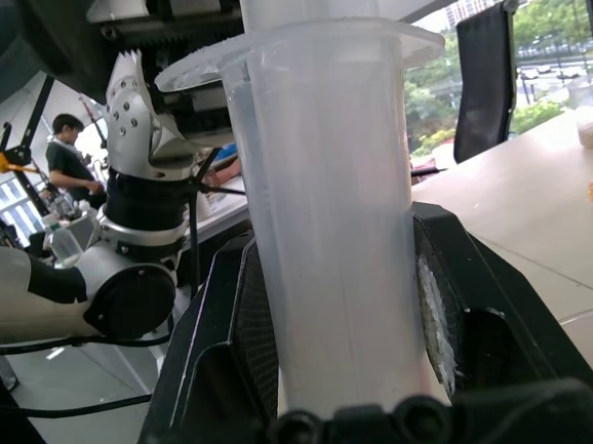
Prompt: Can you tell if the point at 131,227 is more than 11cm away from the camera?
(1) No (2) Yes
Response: 2

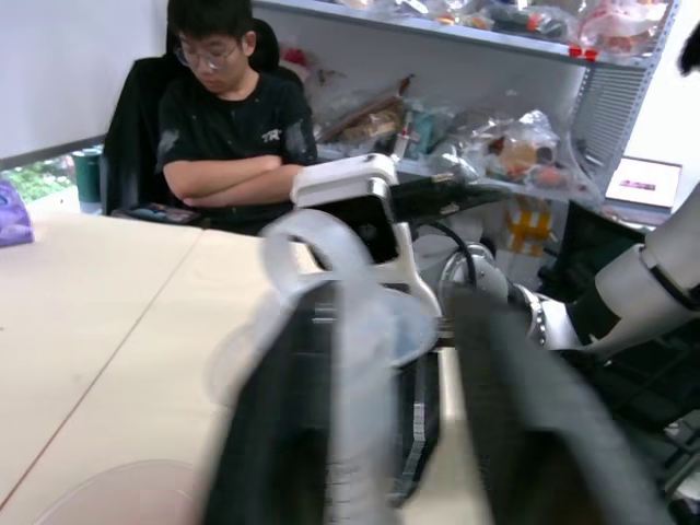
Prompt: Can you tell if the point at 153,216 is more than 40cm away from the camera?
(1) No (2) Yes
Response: 2

